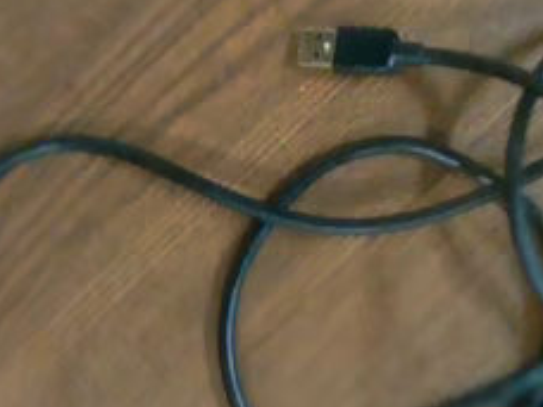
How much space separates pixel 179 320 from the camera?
0.858 feet

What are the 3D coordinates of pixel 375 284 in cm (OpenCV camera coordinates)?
(3.5, 2.7, 25.8)

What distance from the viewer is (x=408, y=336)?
0.842 ft

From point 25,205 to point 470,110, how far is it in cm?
15.2

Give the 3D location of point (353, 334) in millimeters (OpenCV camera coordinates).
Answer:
(28, 44, 258)

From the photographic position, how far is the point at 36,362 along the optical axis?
26.4cm

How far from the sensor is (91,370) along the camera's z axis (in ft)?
0.863

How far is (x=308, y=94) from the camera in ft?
0.855

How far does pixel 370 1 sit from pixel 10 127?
0.126 meters

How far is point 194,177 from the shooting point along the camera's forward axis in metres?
0.256

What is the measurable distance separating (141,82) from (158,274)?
6.4 centimetres

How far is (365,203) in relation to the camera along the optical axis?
25.9 cm

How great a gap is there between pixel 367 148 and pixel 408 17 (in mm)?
47

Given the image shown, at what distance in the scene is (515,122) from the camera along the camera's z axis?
0.786 ft

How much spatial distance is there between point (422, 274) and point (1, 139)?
14.7 cm

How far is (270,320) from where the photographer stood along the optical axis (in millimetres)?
260

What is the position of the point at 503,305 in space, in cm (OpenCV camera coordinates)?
(7.9, 3.5, 25.5)

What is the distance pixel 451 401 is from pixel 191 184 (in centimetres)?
11.3
